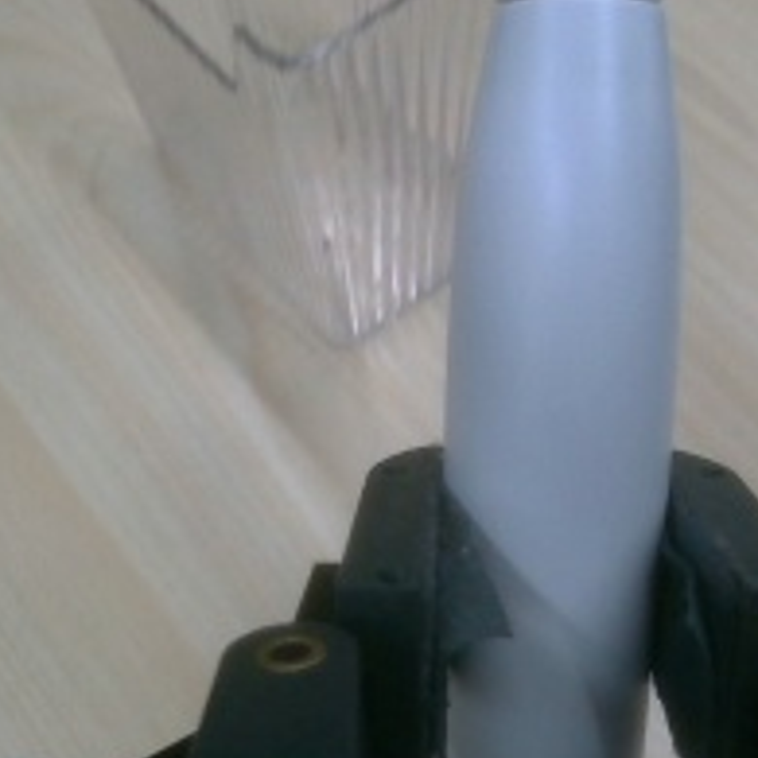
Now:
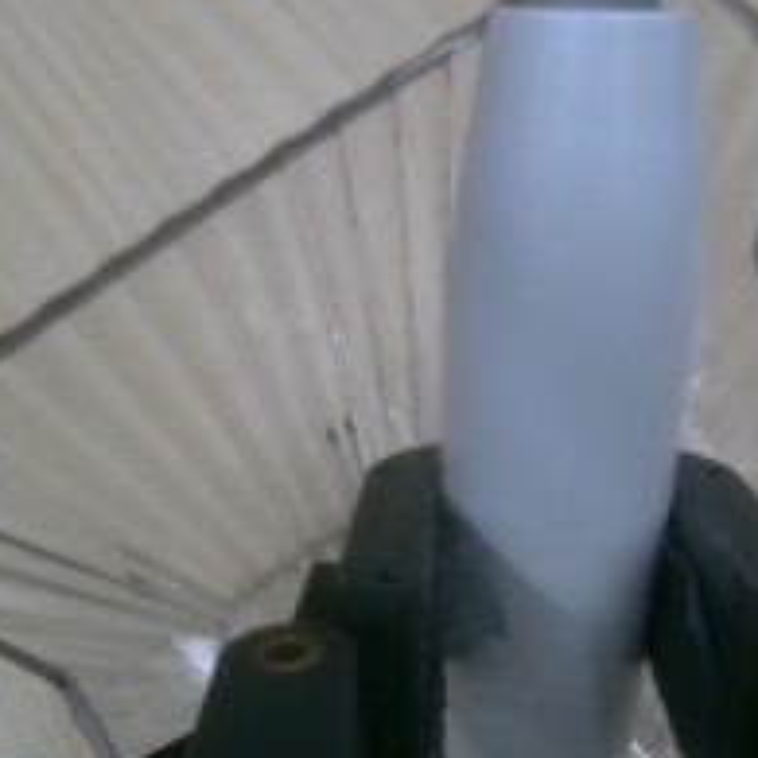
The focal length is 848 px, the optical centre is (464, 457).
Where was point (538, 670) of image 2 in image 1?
moved
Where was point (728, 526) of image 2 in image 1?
on the gripper
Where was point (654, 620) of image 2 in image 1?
on the gripper
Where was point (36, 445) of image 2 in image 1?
[37, 60]
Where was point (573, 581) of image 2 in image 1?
moved
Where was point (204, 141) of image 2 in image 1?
out of view
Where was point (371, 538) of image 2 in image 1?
on the gripper
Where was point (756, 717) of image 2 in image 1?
on the gripper
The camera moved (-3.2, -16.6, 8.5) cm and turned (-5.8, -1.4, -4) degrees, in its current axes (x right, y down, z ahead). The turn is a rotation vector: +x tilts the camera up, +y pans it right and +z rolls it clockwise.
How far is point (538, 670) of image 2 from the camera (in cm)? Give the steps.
In image 1: it moved, so can't triangulate
Estimated depth ≈ 8.9 cm
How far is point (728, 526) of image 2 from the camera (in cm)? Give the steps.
In image 1: it moves with the camera, so can't triangulate
Estimated depth ≈ 8.3 cm
